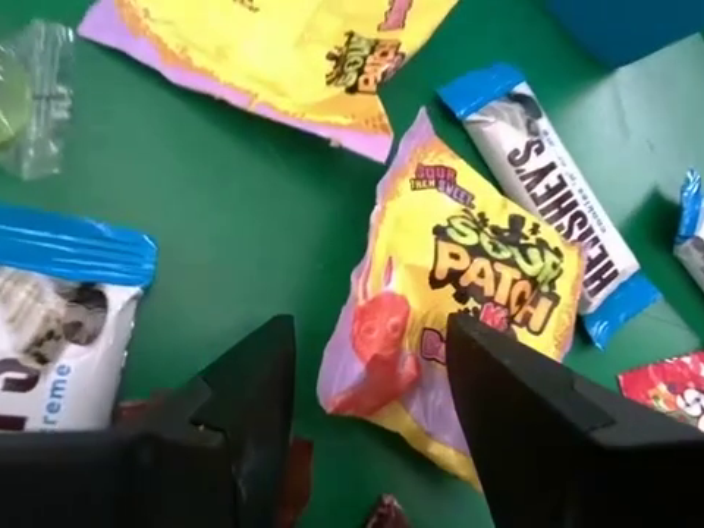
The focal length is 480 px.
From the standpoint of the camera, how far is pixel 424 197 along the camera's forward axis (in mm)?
115

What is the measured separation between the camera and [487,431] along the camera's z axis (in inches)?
3.40

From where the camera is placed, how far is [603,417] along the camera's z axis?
0.205 feet

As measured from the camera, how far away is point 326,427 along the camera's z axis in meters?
0.108

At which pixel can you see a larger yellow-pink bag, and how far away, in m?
(282, 59), 0.121 m

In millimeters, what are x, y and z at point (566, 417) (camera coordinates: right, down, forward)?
(28, 20, 63)

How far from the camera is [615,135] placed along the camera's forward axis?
0.599ft

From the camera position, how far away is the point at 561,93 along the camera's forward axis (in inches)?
6.89

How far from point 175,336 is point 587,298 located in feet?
0.389

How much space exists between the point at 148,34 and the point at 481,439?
0.116 meters

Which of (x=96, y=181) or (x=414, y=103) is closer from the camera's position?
(x=96, y=181)

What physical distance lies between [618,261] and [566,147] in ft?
0.142

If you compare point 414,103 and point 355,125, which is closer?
point 355,125

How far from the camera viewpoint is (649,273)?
0.171 meters

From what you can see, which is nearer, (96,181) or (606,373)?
(96,181)

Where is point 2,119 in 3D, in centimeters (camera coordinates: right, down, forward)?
(-7.2, -3.0, 9.2)

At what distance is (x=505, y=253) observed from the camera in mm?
118

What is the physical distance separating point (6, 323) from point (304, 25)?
0.100 metres
